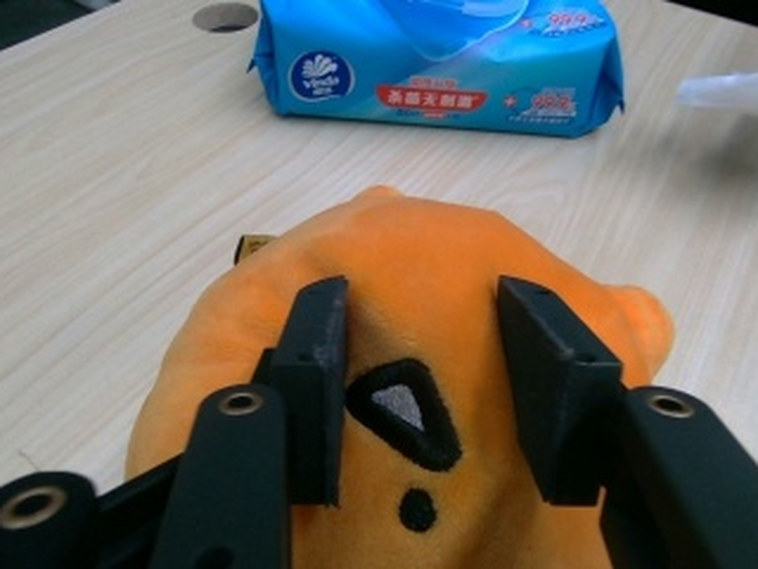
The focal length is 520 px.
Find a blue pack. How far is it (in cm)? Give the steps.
Position in the image: (465, 65)
Edge pixels: (257, 68), (619, 68)
Size in the image = 619 - 257 = 362 px
Physical size ≈ 19.9 cm
Distance from the camera = focal length × physical size / size in the image = 520 × 19.9 / 362 = 28.6 cm
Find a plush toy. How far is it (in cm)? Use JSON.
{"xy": [441, 506], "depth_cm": 8.7}
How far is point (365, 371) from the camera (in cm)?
9.8
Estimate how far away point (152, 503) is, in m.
0.06
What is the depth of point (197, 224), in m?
0.26
